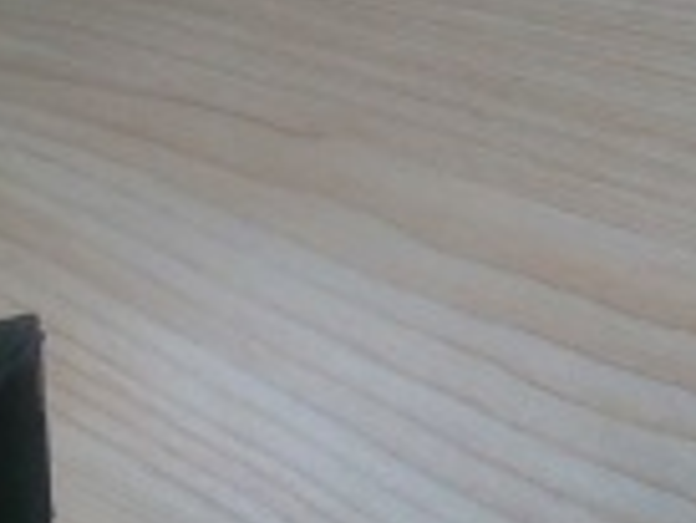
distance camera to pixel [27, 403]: 9 cm
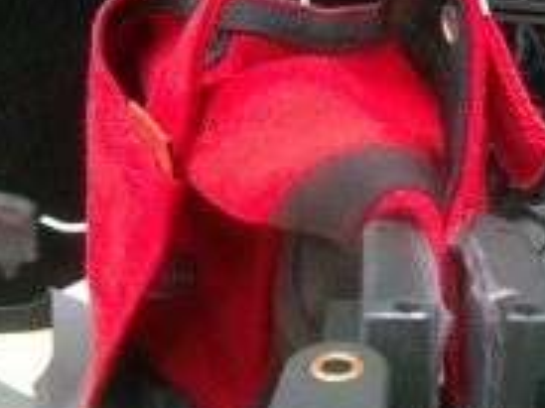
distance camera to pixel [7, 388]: 57 cm
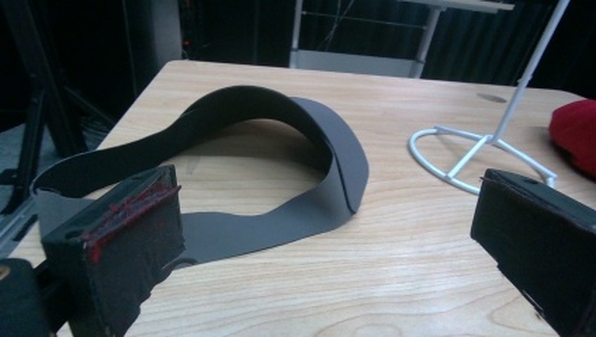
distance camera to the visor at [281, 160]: 27 cm
